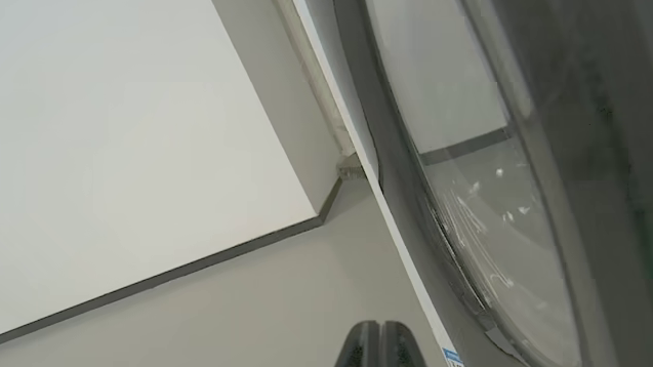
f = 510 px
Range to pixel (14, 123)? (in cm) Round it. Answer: approx. 164 cm
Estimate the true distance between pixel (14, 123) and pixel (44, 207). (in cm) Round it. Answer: approx. 29 cm
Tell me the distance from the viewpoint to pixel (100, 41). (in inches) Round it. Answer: approx. 60 in
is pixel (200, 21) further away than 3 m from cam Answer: no
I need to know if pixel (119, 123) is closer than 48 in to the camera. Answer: no
